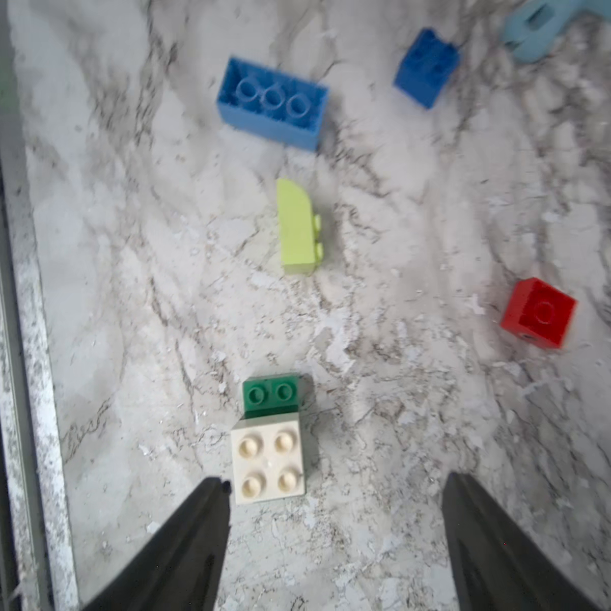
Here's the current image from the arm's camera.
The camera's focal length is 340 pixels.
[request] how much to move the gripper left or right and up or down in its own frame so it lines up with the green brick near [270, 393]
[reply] Left: 3.5 centimeters; down: 4.3 centimeters
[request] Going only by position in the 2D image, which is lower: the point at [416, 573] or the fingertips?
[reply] The point at [416, 573]
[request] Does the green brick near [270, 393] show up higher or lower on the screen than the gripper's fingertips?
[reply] Higher
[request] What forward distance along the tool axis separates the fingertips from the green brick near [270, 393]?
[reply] 9.2 centimeters
